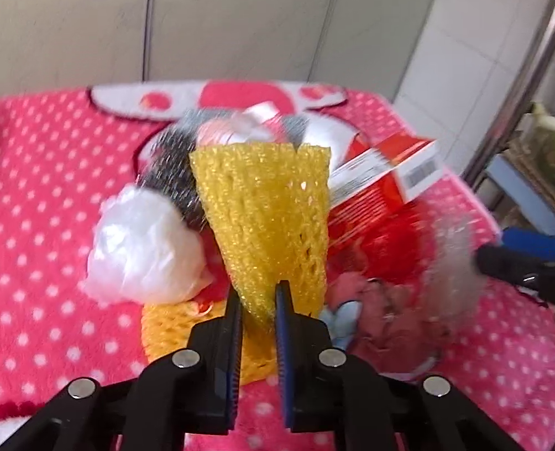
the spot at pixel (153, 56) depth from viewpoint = 51.9 cm
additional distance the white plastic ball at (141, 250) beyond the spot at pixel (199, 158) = 4.1 cm
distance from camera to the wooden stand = no wooden stand in this image
